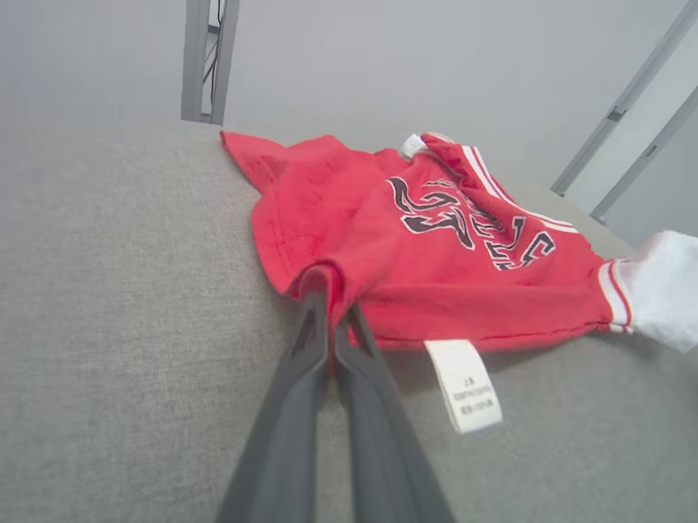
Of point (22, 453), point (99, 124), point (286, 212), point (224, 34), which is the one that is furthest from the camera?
point (224, 34)

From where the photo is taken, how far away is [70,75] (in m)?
0.489

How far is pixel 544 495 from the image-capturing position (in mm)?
167

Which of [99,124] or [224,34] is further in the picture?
[224,34]

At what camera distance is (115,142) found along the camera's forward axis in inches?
10.06

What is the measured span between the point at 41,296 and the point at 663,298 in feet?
1.267

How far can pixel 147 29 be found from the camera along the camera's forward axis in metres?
0.493

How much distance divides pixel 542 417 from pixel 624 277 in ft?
0.506

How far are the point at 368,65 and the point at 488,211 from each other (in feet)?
1.460

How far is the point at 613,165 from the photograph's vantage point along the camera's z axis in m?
0.925

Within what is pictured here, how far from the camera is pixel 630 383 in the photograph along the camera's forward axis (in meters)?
0.264

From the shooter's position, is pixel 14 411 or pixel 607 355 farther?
pixel 607 355

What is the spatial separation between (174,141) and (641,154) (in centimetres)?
104.8

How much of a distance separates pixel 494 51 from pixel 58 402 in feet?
2.802

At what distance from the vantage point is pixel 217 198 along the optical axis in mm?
238

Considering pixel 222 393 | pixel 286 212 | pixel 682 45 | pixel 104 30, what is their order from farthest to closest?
pixel 682 45 > pixel 104 30 > pixel 286 212 > pixel 222 393

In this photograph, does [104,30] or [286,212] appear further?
[104,30]

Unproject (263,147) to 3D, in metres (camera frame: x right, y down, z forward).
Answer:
(-0.071, -0.094, 0.298)

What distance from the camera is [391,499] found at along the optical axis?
5.5 cm

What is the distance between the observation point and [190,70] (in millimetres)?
555

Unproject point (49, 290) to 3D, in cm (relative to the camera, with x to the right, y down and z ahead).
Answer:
(-12.9, 1.2, 14.7)

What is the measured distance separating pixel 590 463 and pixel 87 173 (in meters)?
0.342

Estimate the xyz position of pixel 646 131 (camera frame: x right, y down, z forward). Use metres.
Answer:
(0.712, -0.313, 0.860)
